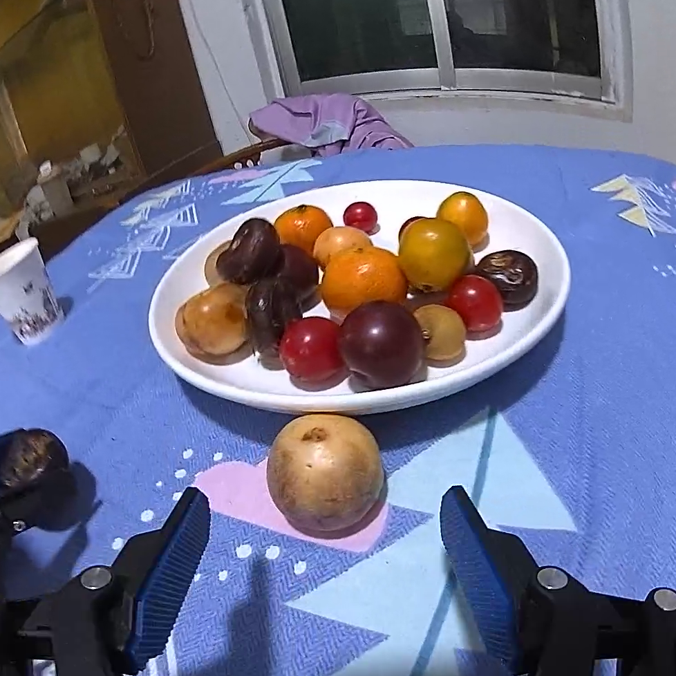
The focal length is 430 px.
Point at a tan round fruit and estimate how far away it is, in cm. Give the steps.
Location: (337, 239)
Endpoints: (312, 254), (363, 231)
Span in pixels = sqrt((363 - 312)^2 + (254 - 231)^2) = 56 px
Physical span: about 3.5 cm
Depth = focal length * physical span / span in pixels = 430 * 3.5 / 56 = 26.9 cm
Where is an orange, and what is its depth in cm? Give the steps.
Location: (360, 274)
Endpoints: (320, 290), (401, 269)
Span in pixels = sqrt((401 - 320)^2 + (290 - 269)^2) = 84 px
Physical span: about 4.4 cm
Depth = focal length * physical span / span in pixels = 430 * 4.4 / 84 = 22.5 cm
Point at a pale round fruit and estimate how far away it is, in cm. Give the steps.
Location: (325, 476)
Endpoints: (312, 415), (337, 531)
Span in pixels = sqrt((337 - 312)^2 + (531 - 415)^2) = 119 px
Physical span: about 4.4 cm
Depth = focal length * physical span / span in pixels = 430 * 4.4 / 119 = 15.9 cm
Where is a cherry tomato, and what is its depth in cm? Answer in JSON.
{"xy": [471, 295], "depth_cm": 20.1}
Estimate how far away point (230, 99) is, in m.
1.207
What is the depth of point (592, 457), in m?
0.160
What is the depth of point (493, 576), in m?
0.080
